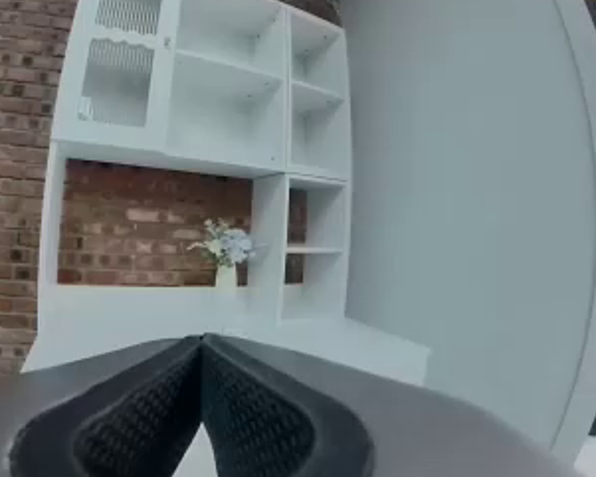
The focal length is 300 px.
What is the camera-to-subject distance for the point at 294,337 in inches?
36.58

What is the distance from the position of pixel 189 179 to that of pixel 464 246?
3.515 ft

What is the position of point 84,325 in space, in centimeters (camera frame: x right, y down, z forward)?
(-59.5, 27.9, 71.0)

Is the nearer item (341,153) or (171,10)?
(171,10)

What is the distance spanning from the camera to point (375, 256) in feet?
4.678

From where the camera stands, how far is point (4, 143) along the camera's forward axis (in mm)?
647

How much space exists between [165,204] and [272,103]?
0.555m

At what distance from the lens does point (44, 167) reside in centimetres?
74.7

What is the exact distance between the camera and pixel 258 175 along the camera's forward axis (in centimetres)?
105.5

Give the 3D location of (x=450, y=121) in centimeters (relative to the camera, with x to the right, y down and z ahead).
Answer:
(62.3, -43.3, 113.6)

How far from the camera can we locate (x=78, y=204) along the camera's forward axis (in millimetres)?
838

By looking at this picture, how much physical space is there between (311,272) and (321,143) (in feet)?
1.778

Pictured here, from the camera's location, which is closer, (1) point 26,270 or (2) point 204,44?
(1) point 26,270

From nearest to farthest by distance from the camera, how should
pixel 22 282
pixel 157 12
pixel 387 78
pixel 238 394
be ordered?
pixel 238 394, pixel 157 12, pixel 22 282, pixel 387 78

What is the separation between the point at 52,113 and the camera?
2.416ft

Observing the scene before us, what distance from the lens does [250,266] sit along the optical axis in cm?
115.9

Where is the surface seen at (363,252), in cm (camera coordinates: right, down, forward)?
(31.0, 6.7, 147.6)

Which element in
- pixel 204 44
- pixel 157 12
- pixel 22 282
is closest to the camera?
pixel 157 12

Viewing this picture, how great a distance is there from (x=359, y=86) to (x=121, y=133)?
1.256 m

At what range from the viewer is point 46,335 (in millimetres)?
580

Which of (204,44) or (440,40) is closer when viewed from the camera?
(204,44)

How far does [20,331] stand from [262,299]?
891mm

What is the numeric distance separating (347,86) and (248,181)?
1.884 ft
